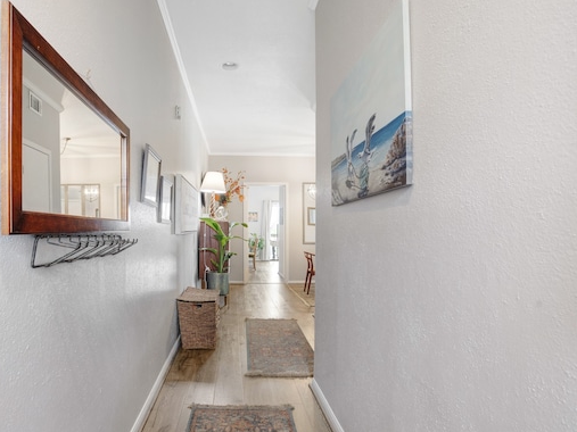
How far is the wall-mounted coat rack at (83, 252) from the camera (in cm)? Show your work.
Opposite edges: (32, 246), (137, 243)
Real size ≈ 32.9 cm
Apparent size = sqrt((137 - 32)^2 + (246 - 243)^2) = 105 px
Focal length ≈ 350 px
Depth = focal length * real size / apparent size = 350 * 32.9 / 105 = 109.7 cm
